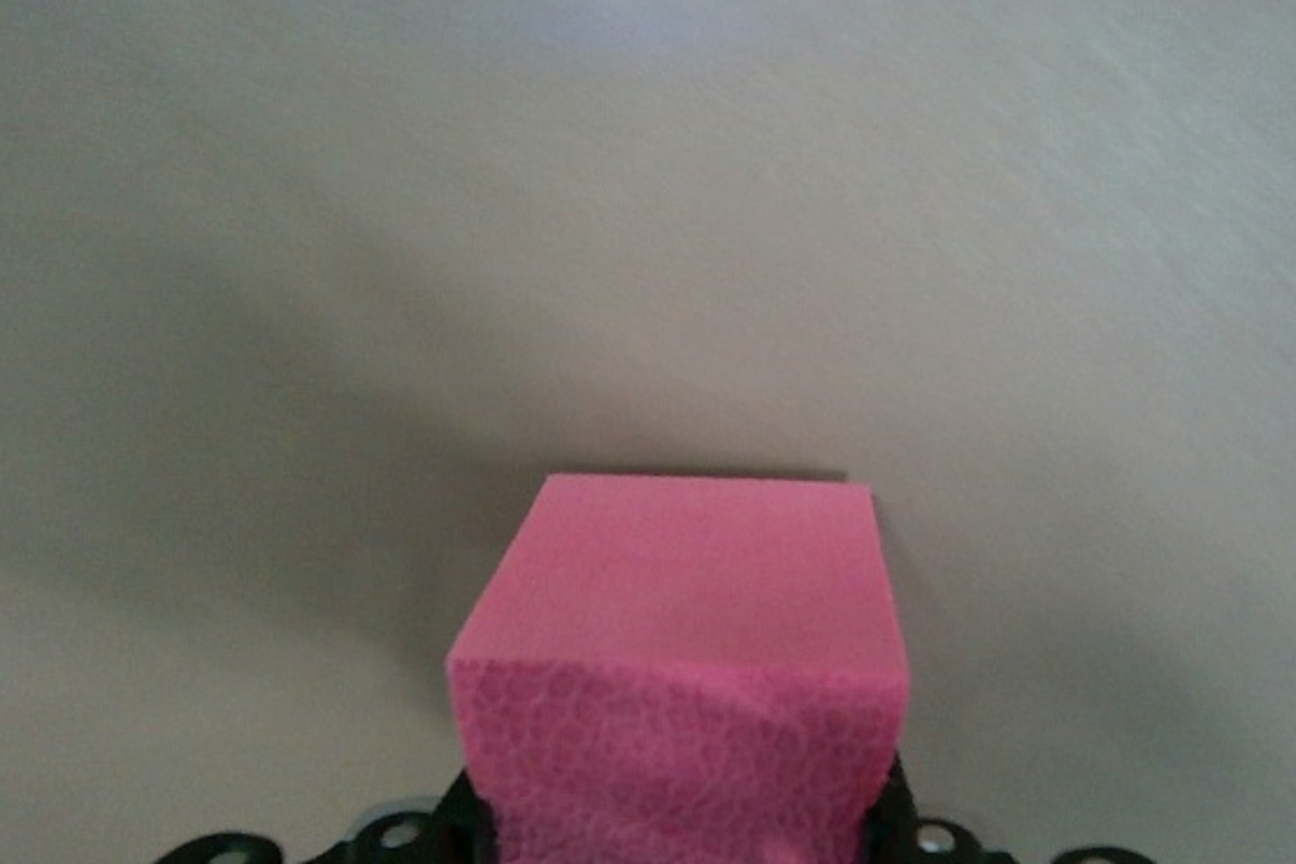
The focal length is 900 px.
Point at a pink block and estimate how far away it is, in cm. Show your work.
Pixel: (679, 672)
Opposite edges: (461, 733), (897, 733)
Span in the image = 897 − 461 = 436 px
Actual span ≈ 5.8 cm
Depth = focal length × actual span ÷ span in the image = 900 × 5.8 ÷ 436 = 12.0 cm
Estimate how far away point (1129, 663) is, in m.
0.185
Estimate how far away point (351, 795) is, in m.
0.195
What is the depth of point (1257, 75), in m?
0.145
